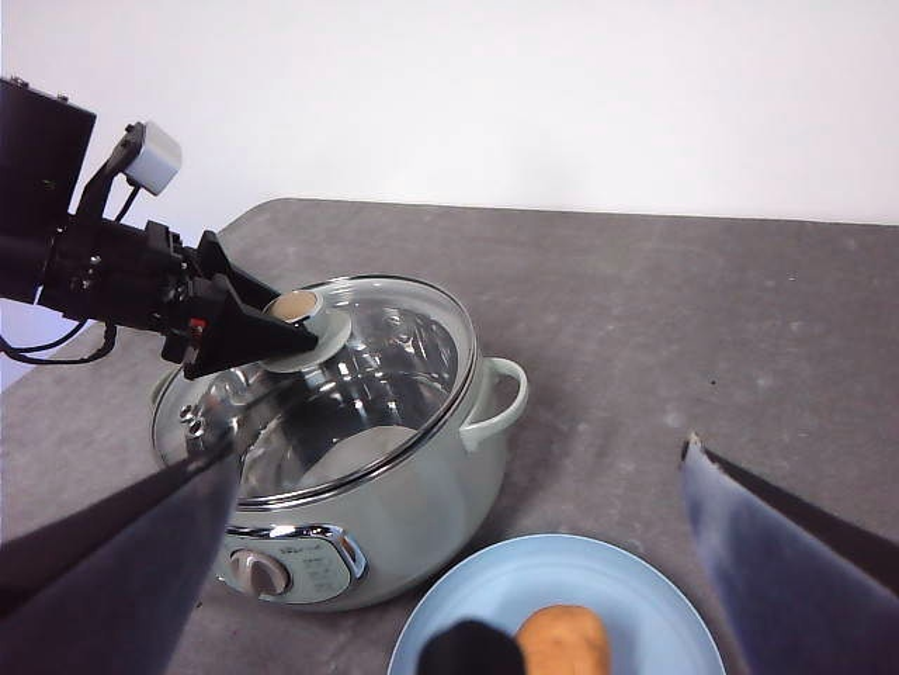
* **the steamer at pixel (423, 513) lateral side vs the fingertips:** Left.
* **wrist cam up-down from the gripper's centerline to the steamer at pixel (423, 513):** 18 cm down.
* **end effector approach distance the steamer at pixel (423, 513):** 22 cm.
